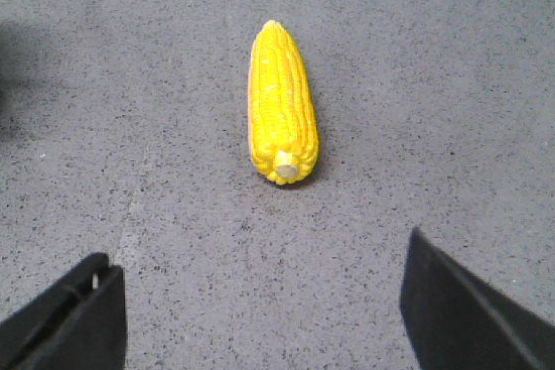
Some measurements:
true width of the corn at (x=283, y=104) = 2 in
the corn at (x=283, y=104) observed depth = 14 in
